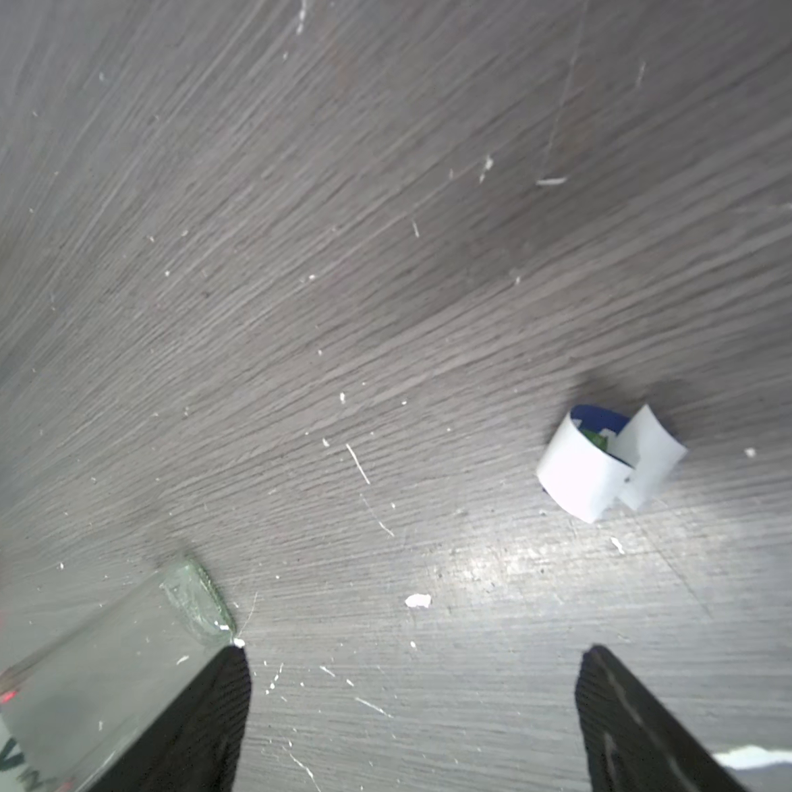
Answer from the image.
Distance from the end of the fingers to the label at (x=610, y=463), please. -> The label at (x=610, y=463) sits 63 millimetres from the gripper's fingertips.
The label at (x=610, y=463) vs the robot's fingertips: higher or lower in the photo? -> The label at (x=610, y=463) is higher in the photo.
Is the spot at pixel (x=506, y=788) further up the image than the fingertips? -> No.
